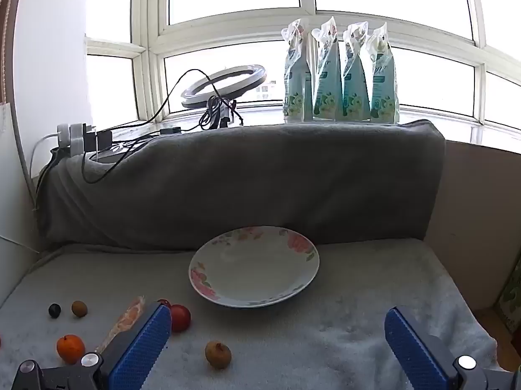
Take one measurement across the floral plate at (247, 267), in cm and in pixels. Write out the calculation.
Real size ≈ 17.8 cm
Opposite edges: (189, 272), (319, 261)
Size in pixels = √((319 - 189)² + (272 - 261)²) = 130 px
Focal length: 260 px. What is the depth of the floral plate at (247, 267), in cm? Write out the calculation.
Distance = focal length × real size / size in pixels = 260 × 17.8 / 130 = 35.6 cm
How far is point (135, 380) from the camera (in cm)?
7.0
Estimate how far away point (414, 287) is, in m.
0.31
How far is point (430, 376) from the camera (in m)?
0.06
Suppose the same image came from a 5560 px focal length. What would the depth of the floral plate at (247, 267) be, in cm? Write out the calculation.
Distance = focal length × real size / size in pixels = 5560 × 17.8 / 130 = 761.3 cm
